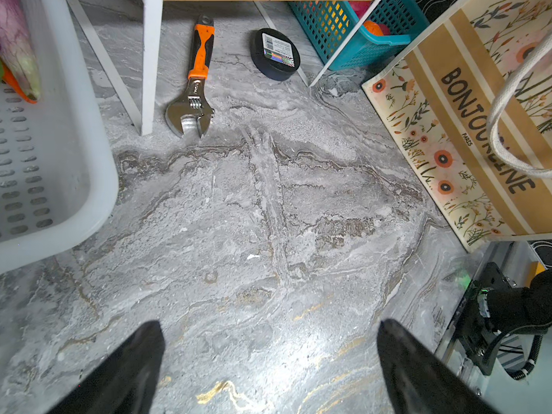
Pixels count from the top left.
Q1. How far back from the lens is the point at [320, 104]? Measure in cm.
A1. 43.9 cm

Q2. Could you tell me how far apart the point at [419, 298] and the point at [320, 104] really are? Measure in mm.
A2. 325 mm

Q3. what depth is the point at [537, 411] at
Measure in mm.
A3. 439 mm

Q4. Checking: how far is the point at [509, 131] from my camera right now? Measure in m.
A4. 0.392 m

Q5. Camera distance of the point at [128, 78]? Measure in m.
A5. 0.292 m

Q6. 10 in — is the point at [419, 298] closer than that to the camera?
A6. no

